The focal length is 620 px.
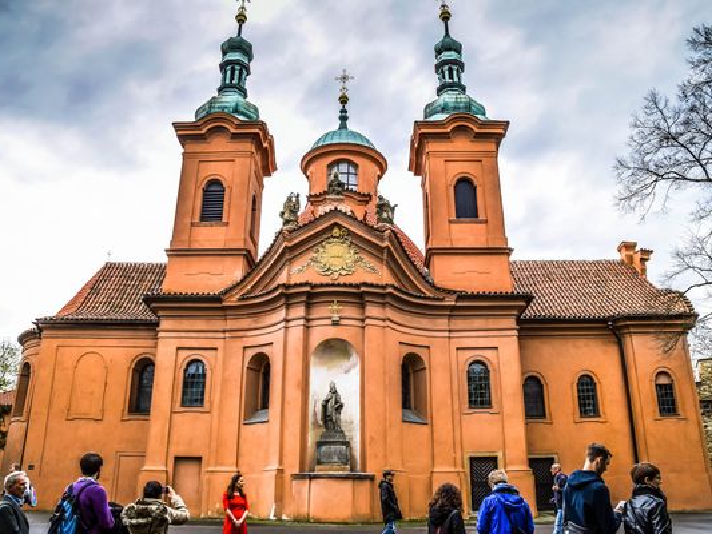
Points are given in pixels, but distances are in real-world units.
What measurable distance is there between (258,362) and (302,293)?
3.41m

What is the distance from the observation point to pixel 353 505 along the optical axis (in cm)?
1700

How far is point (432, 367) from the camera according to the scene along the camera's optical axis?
2090 cm

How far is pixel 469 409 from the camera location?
2078 cm

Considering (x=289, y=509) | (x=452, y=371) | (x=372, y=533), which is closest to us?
(x=372, y=533)

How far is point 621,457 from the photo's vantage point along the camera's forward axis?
22893 millimetres

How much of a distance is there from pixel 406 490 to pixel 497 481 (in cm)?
1306

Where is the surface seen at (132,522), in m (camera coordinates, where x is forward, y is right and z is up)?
(5.64, -2.03, -2.33)

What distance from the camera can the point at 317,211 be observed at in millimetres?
27496

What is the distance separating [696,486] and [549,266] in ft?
36.1

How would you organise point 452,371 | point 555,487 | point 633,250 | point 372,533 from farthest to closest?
point 633,250
point 452,371
point 372,533
point 555,487

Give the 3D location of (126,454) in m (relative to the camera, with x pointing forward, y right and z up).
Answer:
(22.46, -8.32, -6.80)

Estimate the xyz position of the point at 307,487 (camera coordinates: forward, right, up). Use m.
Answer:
(17.36, -1.35, -6.22)

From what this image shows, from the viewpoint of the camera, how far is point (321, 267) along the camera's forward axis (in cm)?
2067

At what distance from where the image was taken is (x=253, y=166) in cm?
2473

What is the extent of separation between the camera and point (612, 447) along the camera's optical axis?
908 inches

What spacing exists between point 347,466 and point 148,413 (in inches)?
367

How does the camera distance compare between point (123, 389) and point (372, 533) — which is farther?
point (123, 389)

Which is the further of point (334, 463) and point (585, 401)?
point (585, 401)

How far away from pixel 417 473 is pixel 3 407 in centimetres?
1934

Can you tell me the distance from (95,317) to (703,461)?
23.4 meters

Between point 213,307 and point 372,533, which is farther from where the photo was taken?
point 213,307

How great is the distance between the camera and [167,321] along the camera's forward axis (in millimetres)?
21909
